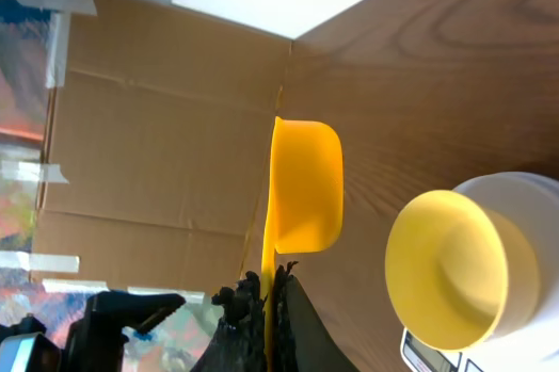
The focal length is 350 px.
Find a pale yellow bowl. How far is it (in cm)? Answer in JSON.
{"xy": [461, 271], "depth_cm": 28.7}
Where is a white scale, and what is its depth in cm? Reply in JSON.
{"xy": [556, 344], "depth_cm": 22.4}
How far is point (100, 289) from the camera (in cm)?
102.7
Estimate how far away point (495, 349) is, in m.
0.26
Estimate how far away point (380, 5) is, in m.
0.57
